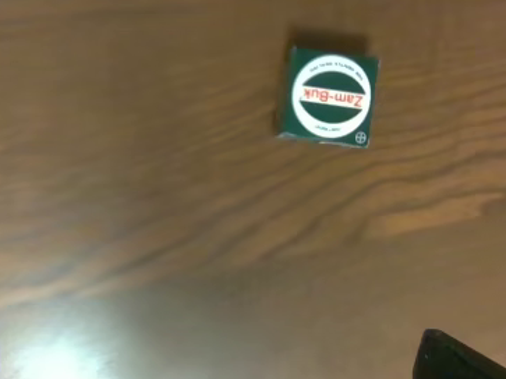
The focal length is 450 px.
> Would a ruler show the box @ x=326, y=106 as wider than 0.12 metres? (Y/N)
N
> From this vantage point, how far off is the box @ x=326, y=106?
The camera is 30.8 centimetres from the box @ x=326, y=106.
